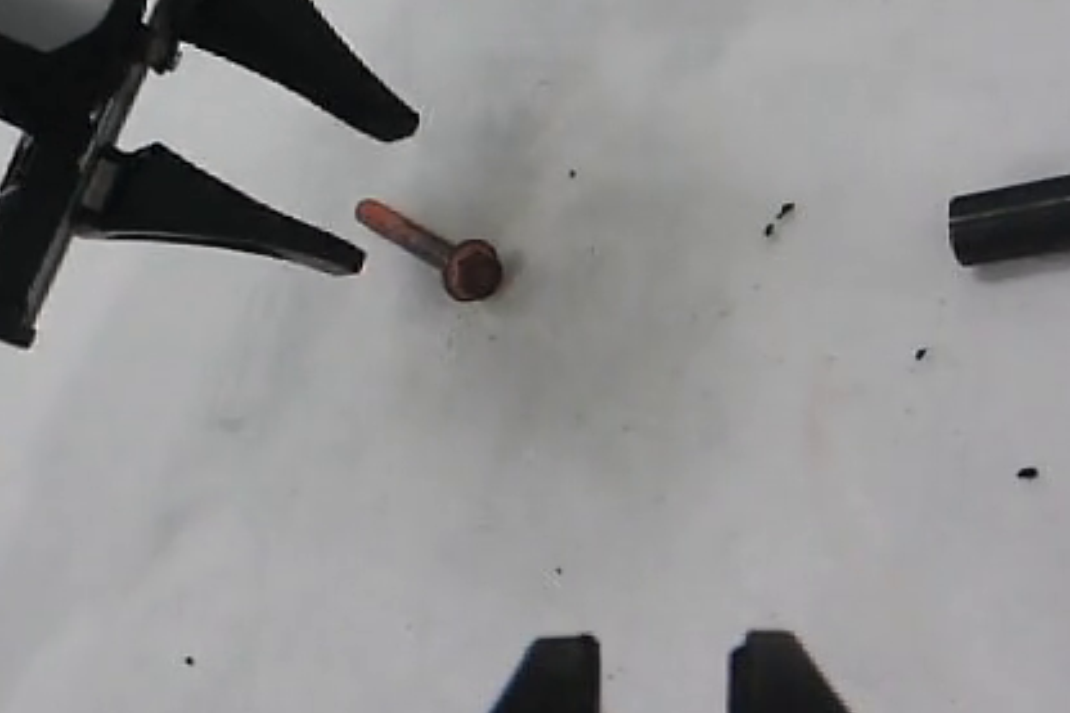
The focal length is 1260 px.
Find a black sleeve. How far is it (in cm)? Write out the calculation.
Pixel: (1027, 214)
Edge pixels: (1020, 183), (1034, 256)
Size in pixels = √((1034 − 1020)² + (256 − 183)²) = 74 px
Actual size ≈ 1.8 cm
Distance = focal length × actual size ÷ size in pixels = 1260 × 1.8 ÷ 74 = 30.6 cm
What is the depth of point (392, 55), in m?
0.470
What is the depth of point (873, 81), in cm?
35.8
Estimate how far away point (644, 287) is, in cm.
37.7
